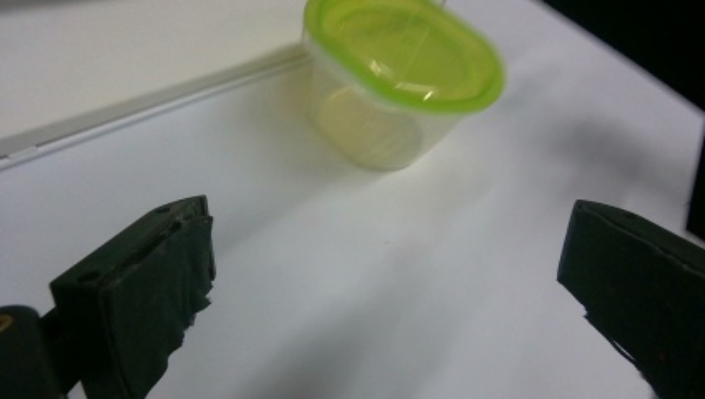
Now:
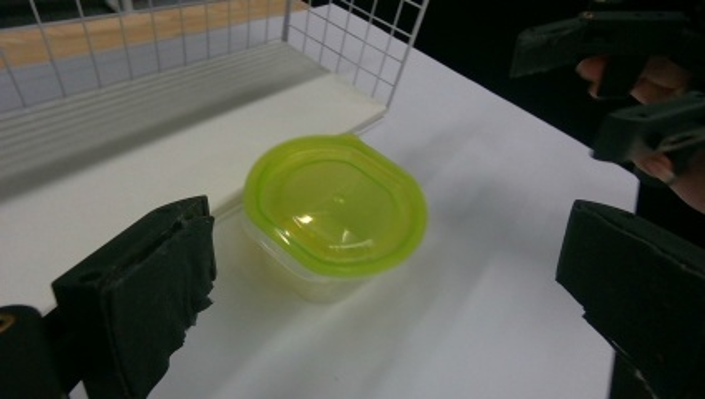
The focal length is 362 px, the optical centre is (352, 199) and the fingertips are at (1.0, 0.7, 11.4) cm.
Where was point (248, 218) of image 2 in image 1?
[311, 37]
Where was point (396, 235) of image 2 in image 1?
[467, 87]
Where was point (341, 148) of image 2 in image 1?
[409, 0]
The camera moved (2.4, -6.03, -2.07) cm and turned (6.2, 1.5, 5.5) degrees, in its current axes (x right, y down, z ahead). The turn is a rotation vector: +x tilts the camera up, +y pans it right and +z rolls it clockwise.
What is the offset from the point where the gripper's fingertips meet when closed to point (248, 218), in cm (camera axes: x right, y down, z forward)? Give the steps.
Same point in image 1: (311, 37)
Lens distortion: small
With the camera's turn undone = (311, 37) rotated by (-6.2, -1.5, -5.5) degrees = (290, 86)
Parallax in y = 86 − 218 = -132 px
Pixels from centre = 86 − 199 = -113 px
Depth = (focal length × move down − pixels from centre × move ahead) ÷ parallax = (362 × (-6.03) − (-113) × (-2.07)) ÷ (-132) = (-2182.86 − 233.91) ÷ (-132) = -2416.77 ÷ (-132) = 18.3 cm
Right of the camera = (x − centre x) × depth ÷ focal length = (248 − 352) × 18.3 ÷ 362 = -5.3 cm
Down from the camera = (y − centre y) × depth ÷ focal length = (218 − 199) × 18.3 ÷ 362 = 1.0 cm
Offset = (right, down, depth) − fingertips = (-5.3, 1.0, 18.3) − (1.0, 0.7, 11.4) = (-6.3, 0.3, 6.9) cm
Between the fingers? no
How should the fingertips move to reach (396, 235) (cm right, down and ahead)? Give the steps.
Same point in image 1: (467, 87)
Lens distortion: small
With the camera's turn undone = (467, 87) rotated by (-6.2, -1.5, -5.5) degrees = (445, 120)
Parallax in y = 120 − 235 = -115 px
Pixels from centre = 120 − 199 = -79 px
Depth = (focal length × move down − pixels from centre × move ahead) ÷ parallax = (362 × (-6.03) − (-79) × (-2.07)) ÷ (-115) = (-2182.86 − 163.53) ÷ (-115) = -2346.39 ÷ (-115) = 20.4 cm
Right of the camera = (x − centre x) × depth ÷ focal length = (396 − 352) × 20.4 ÷ 362 = 2.5 cm
Down from the camera = (y − centre y) × depth ÷ focal length = (235 − 199) × 20.4 ÷ 362 = 2.0 cm
Offset = (right, down, depth) − fingertips = (2.5, 2.0, 20.4) − (1.0, 0.7, 11.4) = (1.5, 1.3, 9.0) cm
Between the fingers? no
